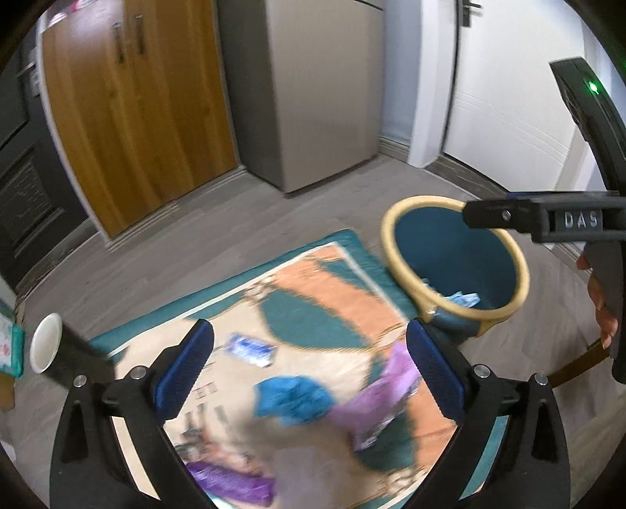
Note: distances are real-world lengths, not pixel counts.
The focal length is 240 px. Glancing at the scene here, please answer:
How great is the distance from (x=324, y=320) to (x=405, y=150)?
3.453 ft

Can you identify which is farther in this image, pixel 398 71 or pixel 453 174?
pixel 453 174

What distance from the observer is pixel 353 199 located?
85.2 cm

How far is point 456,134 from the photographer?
3.425 feet

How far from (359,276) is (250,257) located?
433 millimetres

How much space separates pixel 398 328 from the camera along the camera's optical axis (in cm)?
26.3

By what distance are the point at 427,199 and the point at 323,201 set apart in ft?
1.618

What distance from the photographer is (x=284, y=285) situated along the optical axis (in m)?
0.316

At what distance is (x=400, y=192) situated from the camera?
34.78 inches

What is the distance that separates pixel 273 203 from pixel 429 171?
0.757 meters

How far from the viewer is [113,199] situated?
58.9 centimetres

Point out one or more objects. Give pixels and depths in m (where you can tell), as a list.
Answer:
- chair leg [579, 360]
- white door [508, 98]
- patterned rug [313, 298]: 0.302 m
- small blue-and-white packet [250, 348]: 0.251 m
- round bin [399, 250]
- purple wrapper [375, 399]: 0.191 m

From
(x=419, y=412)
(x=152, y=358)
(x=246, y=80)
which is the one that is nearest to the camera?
(x=419, y=412)

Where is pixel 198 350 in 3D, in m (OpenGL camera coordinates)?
(-0.049, -0.041, -0.092)

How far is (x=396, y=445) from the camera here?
0.172 m

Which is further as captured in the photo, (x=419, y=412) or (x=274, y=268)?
(x=274, y=268)

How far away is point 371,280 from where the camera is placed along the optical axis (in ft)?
1.011

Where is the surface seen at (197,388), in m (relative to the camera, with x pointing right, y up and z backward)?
(-0.129, -0.150, -0.225)
